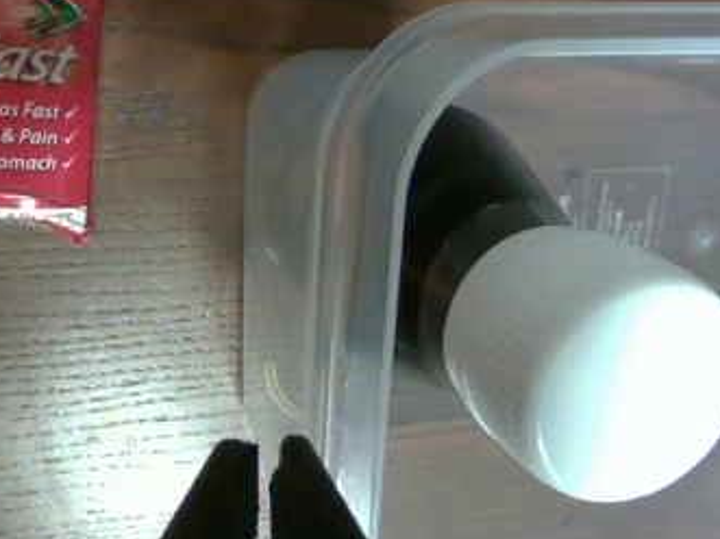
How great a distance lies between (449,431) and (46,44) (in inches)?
6.56

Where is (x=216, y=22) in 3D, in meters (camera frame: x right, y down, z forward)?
(-0.035, -0.060, 0.164)

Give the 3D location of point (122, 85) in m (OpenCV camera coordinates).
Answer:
(-0.057, -0.044, 0.160)

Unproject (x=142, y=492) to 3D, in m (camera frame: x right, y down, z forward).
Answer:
(-0.062, 0.064, 0.198)

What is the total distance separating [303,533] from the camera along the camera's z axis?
0.069 meters

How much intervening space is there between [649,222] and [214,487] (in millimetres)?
191

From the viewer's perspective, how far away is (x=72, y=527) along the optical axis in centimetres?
19.3

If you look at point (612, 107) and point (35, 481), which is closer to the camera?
point (35, 481)

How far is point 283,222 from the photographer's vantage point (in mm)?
188

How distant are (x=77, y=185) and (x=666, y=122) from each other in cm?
17.4

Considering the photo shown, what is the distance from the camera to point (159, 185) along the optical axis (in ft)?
0.564

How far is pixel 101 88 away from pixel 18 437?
0.311ft

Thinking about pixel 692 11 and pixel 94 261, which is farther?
pixel 692 11

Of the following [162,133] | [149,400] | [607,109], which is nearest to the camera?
[162,133]

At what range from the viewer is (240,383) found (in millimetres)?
199

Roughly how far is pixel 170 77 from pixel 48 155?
4.7 cm

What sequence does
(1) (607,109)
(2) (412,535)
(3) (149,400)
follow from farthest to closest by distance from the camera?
1. (2) (412,535)
2. (1) (607,109)
3. (3) (149,400)

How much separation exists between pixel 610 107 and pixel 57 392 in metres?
0.174

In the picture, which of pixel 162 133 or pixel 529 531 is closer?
pixel 162 133

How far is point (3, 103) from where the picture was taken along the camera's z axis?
0.120 metres

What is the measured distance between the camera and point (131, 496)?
19.7 cm

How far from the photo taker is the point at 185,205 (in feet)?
0.577

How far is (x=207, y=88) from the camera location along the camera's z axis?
0.553ft
